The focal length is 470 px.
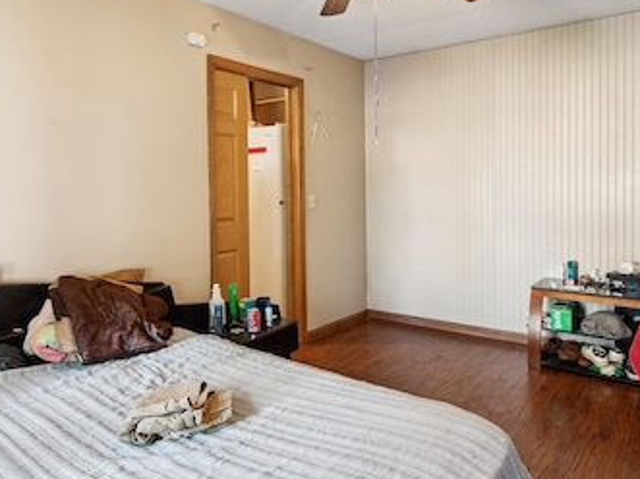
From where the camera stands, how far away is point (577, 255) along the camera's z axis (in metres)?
3.45

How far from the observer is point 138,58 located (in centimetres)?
265

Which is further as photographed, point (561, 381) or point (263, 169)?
point (263, 169)

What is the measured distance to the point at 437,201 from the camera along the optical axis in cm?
411

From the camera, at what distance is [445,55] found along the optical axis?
3.90 m

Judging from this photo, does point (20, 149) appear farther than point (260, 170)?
No

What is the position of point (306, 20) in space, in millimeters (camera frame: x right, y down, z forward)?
(-87, -1603, 3247)

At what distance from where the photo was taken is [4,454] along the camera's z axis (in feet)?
4.38

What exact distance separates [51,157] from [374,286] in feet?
10.0

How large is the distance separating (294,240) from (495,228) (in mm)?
1671

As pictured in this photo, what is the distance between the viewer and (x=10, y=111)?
2.19 m

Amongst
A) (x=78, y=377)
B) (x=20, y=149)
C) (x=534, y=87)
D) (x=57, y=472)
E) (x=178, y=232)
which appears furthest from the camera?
(x=534, y=87)

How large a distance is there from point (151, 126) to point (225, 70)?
73 centimetres

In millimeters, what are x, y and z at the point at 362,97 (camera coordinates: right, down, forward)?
(429, -1404, 4402)

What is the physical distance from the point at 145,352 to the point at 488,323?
287 centimetres

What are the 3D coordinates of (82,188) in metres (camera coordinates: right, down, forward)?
(-1.22, -0.28, 2.48)

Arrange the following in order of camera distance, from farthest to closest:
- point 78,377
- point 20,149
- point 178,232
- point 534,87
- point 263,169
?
1. point 263,169
2. point 534,87
3. point 178,232
4. point 20,149
5. point 78,377

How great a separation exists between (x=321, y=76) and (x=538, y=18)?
175cm

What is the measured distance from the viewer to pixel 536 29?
3.40m

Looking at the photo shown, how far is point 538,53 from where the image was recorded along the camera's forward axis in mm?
3434

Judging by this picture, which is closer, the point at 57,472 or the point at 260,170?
the point at 57,472

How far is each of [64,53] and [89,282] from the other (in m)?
1.16

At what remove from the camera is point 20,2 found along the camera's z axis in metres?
2.18
